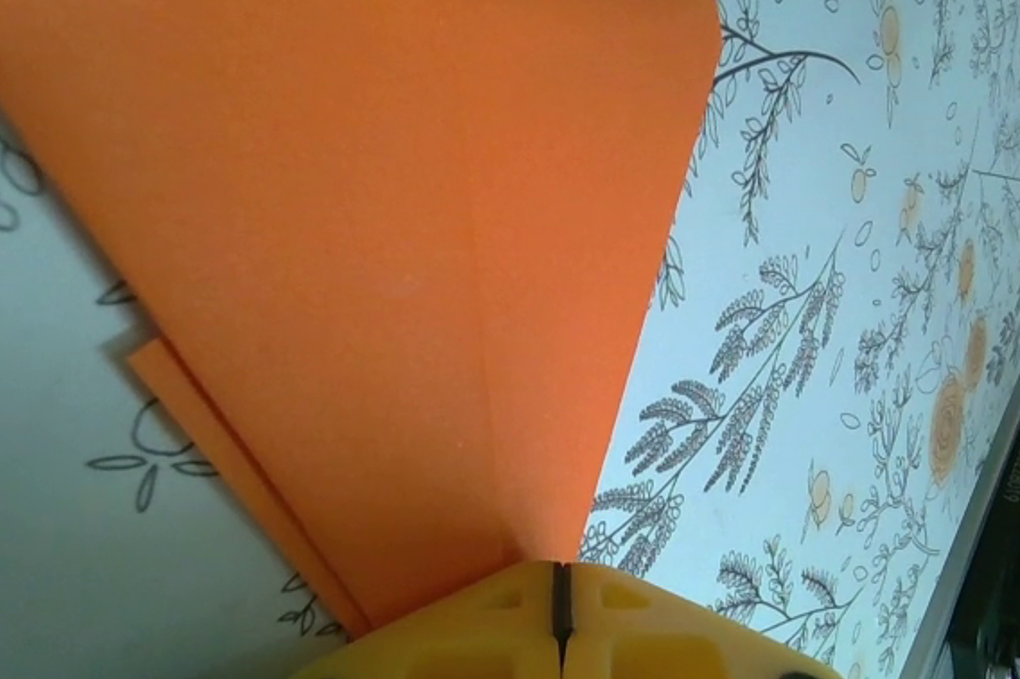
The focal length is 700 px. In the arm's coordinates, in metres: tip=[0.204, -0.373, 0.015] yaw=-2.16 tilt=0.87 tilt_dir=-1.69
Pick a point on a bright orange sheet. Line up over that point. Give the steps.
Bright orange sheet: at (374, 148)
Spot straight below the gripper: (545, 592)
Offset right in the picture ≈ -0.026 m
Offset up in the picture ≈ 0.056 m
Picture right, in the arm's axes = (cos(yaw), sin(yaw)) = (cos(-2.16), sin(-2.16)) = (-0.556, -0.831)
Picture up, in the arm's axes = (-sin(yaw), cos(yaw)) = (0.831, -0.556)
Move = offset right × picture right + offset up × picture up = -0.026 × (-0.556, -0.831) + 0.056 × (0.831, -0.556) = (0.061, -0.010) m
Goal = tip + move = (0.204, -0.373) + (0.061, -0.010) = (0.265, -0.383) m
Distance to move = √(0.061² + (-0.010)²) = 0.062 m
Lined up to begin with (within 0.02 m)? 0.062 ≥ 0.02, so no
